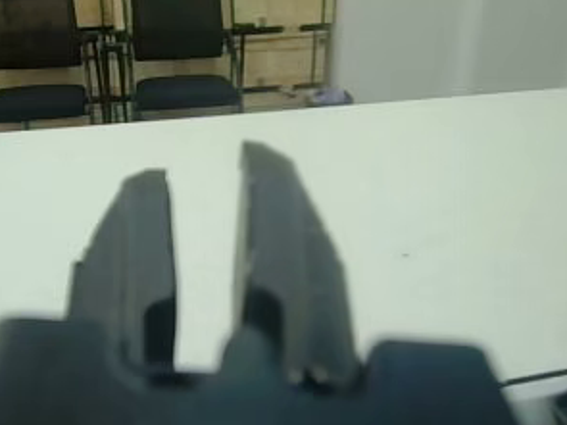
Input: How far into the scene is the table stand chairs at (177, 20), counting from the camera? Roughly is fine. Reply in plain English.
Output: The depth of the table stand chairs at (177, 20) is 2.5 metres.
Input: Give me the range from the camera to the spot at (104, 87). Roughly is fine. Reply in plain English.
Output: The distance between the lens and the spot at (104, 87) is 2.5 metres.
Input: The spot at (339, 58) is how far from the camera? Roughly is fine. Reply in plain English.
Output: From where the picture was taken, the spot at (339, 58) is about 2.7 metres away.
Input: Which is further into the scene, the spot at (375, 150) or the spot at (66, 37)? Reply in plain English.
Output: Out of the spot at (375, 150) and the spot at (66, 37), the one further from the camera is the spot at (66, 37).
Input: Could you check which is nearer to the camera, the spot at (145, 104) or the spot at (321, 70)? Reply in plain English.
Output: When the spot at (145, 104) and the spot at (321, 70) are compared by distance to the camera, the closer is the spot at (145, 104).
